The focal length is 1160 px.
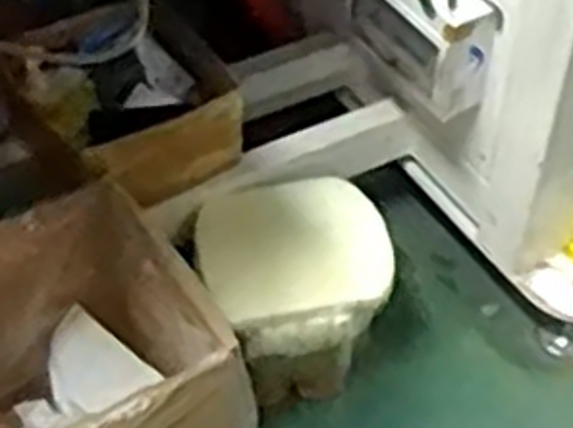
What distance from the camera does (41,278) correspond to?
1.599m

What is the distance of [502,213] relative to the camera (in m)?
1.787

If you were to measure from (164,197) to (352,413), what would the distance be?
427mm

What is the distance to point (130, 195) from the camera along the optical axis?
1.647m

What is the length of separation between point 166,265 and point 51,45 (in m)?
0.446

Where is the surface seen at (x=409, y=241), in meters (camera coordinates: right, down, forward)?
(0.203, 0.047, 1.923)

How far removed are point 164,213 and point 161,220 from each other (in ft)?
0.042

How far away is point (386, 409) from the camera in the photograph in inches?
68.63

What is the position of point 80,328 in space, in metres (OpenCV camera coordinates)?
(-0.297, 0.165, 1.655)

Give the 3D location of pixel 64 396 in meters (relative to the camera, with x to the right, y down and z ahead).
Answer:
(-0.322, 0.264, 1.662)

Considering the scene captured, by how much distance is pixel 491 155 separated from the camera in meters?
1.754

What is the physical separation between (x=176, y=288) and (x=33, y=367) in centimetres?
32.0

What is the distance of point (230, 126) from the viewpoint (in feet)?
5.550

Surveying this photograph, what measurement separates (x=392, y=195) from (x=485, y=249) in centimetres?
18.0

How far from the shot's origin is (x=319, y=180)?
1861 mm

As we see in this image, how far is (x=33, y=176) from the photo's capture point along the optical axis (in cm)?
174.4

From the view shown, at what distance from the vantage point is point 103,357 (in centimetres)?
166.2
